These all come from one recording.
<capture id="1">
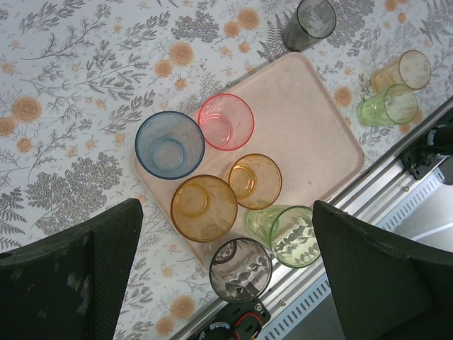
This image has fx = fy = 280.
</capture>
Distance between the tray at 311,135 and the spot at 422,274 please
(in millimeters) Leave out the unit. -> 491
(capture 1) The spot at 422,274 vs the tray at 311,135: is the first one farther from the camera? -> no
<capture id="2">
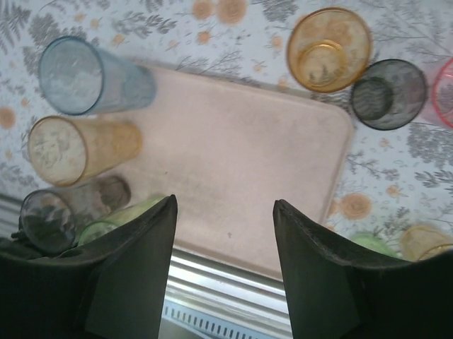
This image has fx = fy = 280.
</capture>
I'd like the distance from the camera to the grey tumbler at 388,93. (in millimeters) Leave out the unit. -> 355
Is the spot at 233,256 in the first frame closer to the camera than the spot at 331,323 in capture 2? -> no
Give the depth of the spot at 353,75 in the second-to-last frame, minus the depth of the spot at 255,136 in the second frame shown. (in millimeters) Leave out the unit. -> 159
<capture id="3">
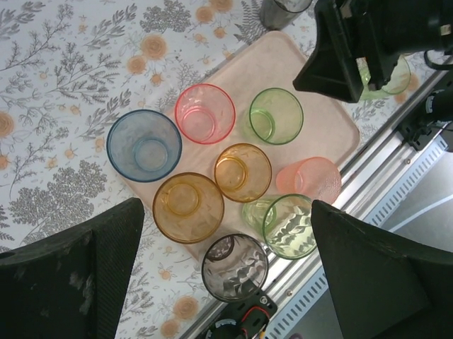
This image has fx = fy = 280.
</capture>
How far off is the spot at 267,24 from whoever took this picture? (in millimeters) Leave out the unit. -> 483
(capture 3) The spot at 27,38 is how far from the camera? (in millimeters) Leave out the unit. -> 418
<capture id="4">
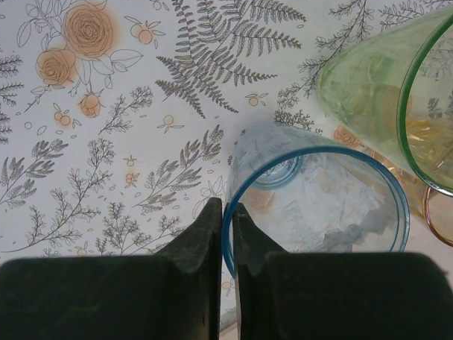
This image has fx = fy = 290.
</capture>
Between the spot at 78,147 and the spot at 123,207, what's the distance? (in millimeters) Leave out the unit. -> 67
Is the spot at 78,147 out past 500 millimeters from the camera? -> no
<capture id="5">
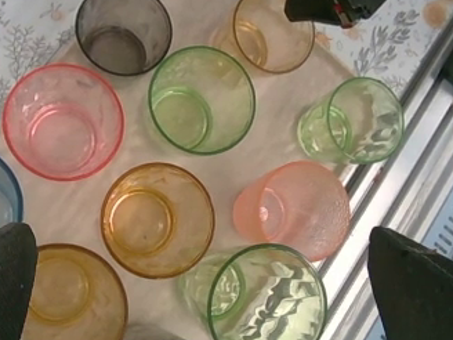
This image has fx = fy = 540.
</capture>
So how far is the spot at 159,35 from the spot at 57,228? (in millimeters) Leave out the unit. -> 182
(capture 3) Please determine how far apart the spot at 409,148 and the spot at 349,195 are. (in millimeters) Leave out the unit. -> 167
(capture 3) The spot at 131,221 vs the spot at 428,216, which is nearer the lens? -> spot at 131,221
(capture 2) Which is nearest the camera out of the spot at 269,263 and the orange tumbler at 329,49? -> orange tumbler at 329,49
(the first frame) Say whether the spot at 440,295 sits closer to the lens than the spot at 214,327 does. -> yes
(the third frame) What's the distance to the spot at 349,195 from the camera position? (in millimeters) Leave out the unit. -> 526
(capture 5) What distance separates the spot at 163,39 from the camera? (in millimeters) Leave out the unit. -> 429
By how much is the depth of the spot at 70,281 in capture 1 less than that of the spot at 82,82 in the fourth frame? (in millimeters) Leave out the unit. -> 155
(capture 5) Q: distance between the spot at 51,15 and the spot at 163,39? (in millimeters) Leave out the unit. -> 116
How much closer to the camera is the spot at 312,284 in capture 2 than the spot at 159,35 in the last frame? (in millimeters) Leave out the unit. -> 357
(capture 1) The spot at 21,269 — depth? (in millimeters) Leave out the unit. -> 62
